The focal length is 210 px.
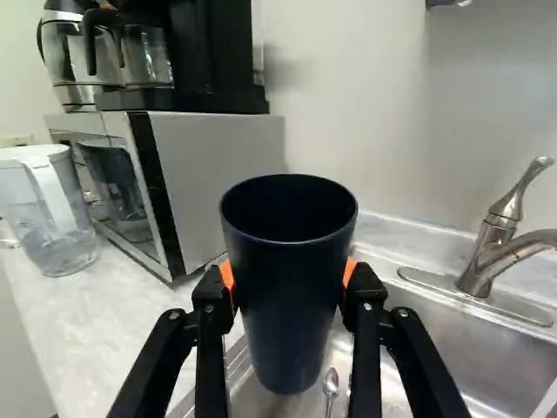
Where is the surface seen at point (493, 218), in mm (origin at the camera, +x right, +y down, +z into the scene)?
(354, -4, 354)

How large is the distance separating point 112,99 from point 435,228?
0.718 meters

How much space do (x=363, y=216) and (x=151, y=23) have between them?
0.618 meters

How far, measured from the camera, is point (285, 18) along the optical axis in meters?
0.523

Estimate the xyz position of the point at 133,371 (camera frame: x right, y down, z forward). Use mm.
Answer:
(-69, 67, 91)

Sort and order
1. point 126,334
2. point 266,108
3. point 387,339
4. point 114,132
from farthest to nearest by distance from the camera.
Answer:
point 266,108 > point 126,334 > point 114,132 > point 387,339

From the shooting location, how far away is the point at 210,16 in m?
0.354

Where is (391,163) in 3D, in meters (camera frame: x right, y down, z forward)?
(0.252, -0.138, 0.507)

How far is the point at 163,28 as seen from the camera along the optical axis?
0.390 meters

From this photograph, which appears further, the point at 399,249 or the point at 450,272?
the point at 399,249

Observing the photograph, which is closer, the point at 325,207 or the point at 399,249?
the point at 325,207

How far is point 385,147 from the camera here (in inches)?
19.78

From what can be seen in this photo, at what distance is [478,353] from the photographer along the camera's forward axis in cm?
38.0

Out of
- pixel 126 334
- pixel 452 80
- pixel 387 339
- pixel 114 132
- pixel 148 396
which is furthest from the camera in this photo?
pixel 452 80

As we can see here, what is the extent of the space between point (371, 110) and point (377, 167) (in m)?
0.136

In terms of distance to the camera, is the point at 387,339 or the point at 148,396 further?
the point at 387,339

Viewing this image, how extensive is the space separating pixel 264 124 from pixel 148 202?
0.306 metres

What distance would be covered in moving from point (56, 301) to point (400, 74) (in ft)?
2.767

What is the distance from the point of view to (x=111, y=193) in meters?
0.455

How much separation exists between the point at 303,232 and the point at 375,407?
0.099m

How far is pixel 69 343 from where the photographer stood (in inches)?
12.81

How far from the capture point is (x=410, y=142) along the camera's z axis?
0.471m

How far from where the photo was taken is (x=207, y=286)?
12.7cm
